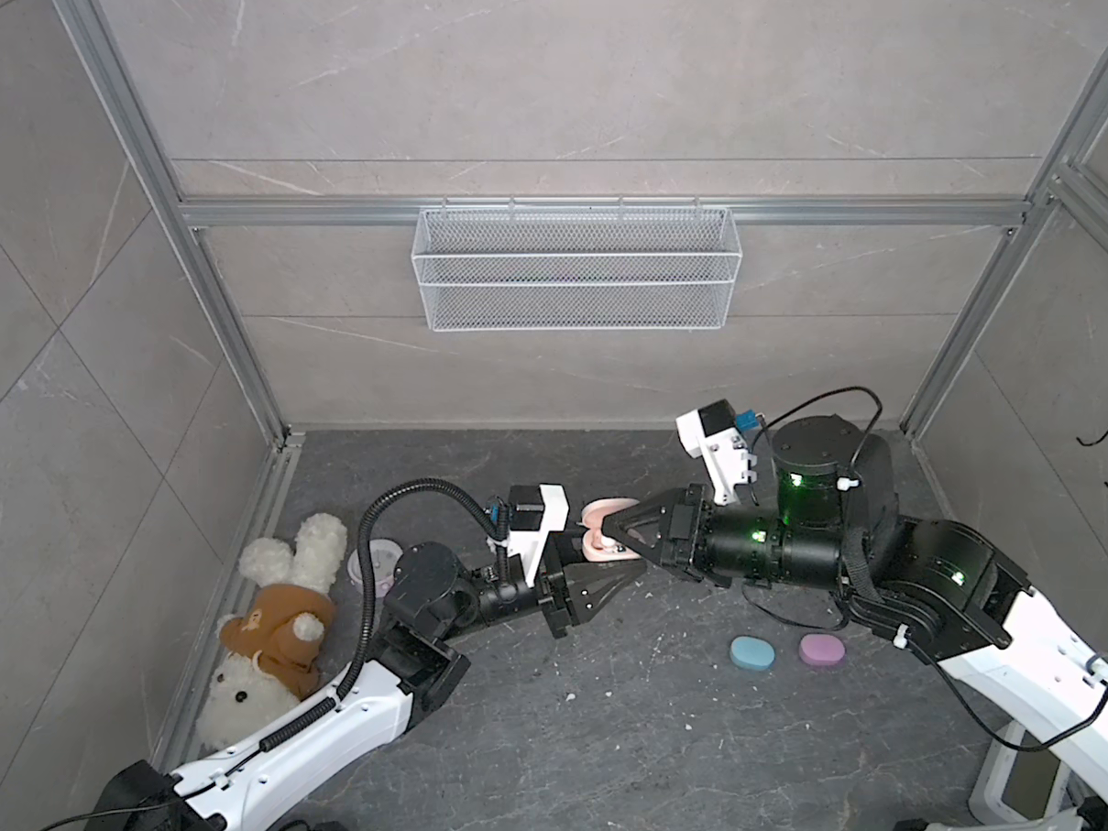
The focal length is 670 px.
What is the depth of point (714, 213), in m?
0.922
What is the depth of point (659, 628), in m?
0.972
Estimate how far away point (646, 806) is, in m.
0.822
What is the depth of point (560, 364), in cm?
115.9
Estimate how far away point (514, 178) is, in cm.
91.6
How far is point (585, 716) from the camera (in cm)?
89.1
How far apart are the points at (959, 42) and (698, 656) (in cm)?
83.3
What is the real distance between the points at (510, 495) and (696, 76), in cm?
59.4
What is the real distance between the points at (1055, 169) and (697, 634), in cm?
78.9
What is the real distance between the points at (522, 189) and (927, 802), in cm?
95.2
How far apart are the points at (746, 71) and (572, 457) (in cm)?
62.8
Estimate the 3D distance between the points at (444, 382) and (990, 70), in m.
0.886
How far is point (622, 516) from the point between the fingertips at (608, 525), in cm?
2.2
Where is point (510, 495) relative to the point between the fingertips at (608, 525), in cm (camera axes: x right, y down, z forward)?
-8.4, -2.6, -0.5
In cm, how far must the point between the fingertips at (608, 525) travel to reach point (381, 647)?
23.0
